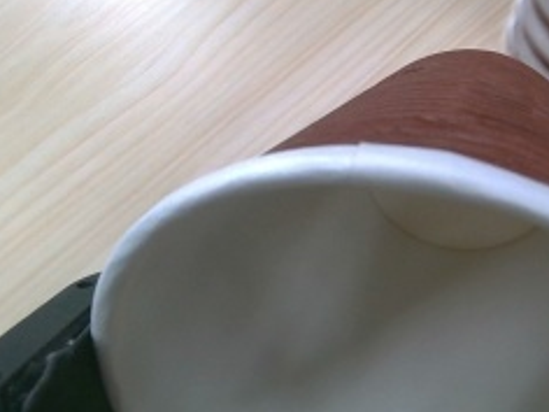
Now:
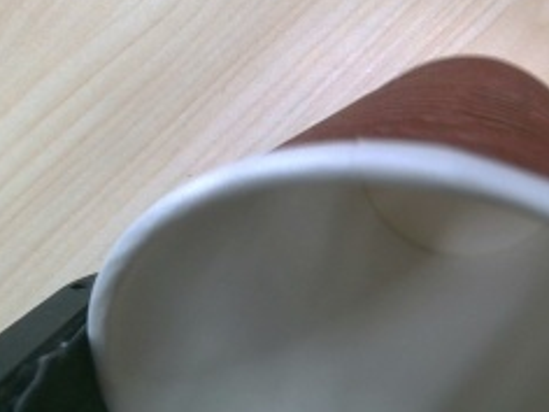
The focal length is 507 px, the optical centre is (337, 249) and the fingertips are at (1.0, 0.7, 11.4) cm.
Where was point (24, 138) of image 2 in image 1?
[32, 181]
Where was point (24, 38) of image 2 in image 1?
[41, 100]
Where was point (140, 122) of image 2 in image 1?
[136, 168]
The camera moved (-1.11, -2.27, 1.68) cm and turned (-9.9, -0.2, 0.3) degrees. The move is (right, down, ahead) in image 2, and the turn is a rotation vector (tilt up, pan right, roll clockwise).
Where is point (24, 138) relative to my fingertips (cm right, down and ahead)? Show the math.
Same point in image 1: (32, 181)
Lens distortion: small
Corrected for the turn = (32, 181) rotated by (9.9, 0.2, -0.3) degrees = (22, 91)
Shift in y = 91 - 138 = -47 px
Pixels from centre = 91 - 249 = -158 px
Depth = (focal length × move down - pixels from centre × move ahead) / shift = (507 × (-2.27) - (-158) × 1.68) / (-47) = (-1150.89 - (-265.44)) / (-47) = -885.45 / (-47) = 18.8 cm
Right of the camera = (x - centre x) × depth / focal length = (24 - 337) × 18.8 / 507 = -11.6 cm
Down from the camera = (y - centre y) × depth / focal length = (138 - 249) × 18.8 / 507 = -4.1 cm
From the fingertips = (right, down, depth) - fingertips = (-11.6, -4.1, 18.8) - (1.0, 0.7, 11.4) = (-12.6, -4.8, 7.4) cm
Would the fingertips close on that exact spot? no
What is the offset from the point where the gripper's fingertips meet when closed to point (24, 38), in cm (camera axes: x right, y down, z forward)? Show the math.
Same point in image 1: (41, 100)
Lens distortion: small
Corrected for the turn = (41, 100) rotated by (9.9, 0.2, -0.3) degrees = (22, 1)
Shift in y = 1 - 38 = -37 px
Pixels from centre = 1 - 249 = -248 px
Depth = (focal length × move down - pixels from centre × move ahead) / shift = (507 × (-2.27) - (-248) × 1.68) / (-37) = (-1150.89 - (-416.64)) / (-37) = -734.25 / (-37) = 19.8 cm
Right of the camera ≈ -12.4 cm
Down from the camera ≈ -8.3 cm
From the fingertips = (right, down, depth) - fingertips = (-12.4, -8.3, 19.8) - (1.0, 0.7, 11.4) = (-13.4, -9.0, 8.4) cm
Would the fingertips close on that exact spot? no
